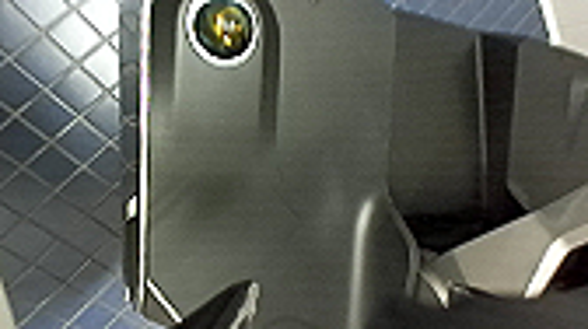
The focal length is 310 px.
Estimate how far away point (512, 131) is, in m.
0.396
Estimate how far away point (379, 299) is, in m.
0.306
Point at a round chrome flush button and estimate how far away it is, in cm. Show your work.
Location: (222, 19)
Edge pixels: (190, 33), (257, 33)
Apparent size = 257 - 190 = 67 px
Physical size ≈ 4.8 cm
Depth = focal length × physical size / apparent size = 310 × 4.8 / 67 = 22.2 cm
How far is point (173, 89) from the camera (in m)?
0.227
